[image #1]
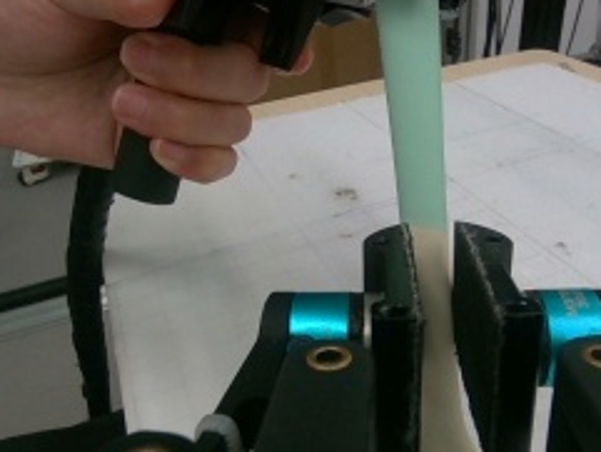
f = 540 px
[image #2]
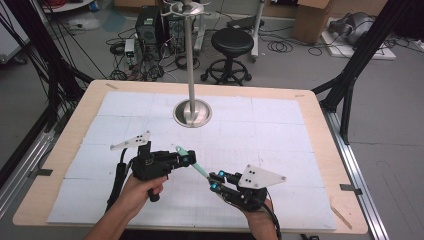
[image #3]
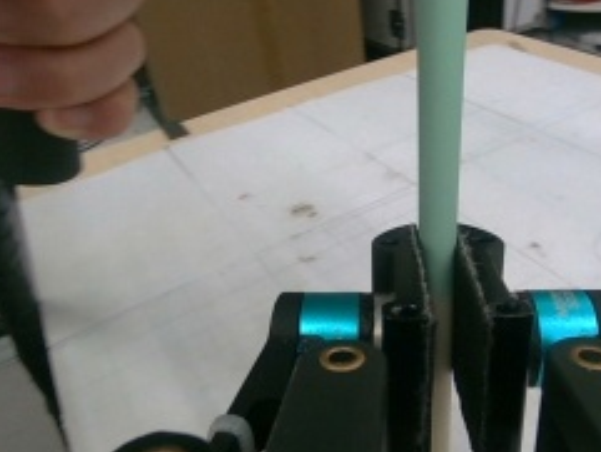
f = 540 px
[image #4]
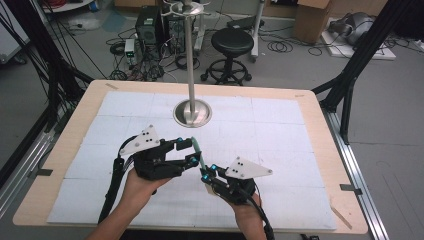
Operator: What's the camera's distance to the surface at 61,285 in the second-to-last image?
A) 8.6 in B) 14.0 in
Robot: B
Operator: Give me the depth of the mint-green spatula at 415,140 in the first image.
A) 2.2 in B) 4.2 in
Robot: B
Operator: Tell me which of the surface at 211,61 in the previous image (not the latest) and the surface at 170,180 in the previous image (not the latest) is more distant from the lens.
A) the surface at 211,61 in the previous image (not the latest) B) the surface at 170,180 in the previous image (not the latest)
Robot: A
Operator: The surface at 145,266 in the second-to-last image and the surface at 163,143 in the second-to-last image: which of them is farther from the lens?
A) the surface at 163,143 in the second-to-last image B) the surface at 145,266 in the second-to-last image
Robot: A
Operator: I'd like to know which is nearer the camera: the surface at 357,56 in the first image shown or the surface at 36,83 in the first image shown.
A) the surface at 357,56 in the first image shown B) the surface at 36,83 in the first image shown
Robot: B
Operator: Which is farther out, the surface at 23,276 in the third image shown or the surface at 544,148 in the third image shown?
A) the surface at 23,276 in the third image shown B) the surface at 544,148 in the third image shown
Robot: B
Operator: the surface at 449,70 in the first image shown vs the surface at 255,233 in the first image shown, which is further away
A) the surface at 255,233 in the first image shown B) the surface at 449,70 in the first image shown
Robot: B
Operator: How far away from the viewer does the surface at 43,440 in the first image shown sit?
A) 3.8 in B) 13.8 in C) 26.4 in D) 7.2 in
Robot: B
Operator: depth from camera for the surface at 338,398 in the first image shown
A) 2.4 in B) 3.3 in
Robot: A
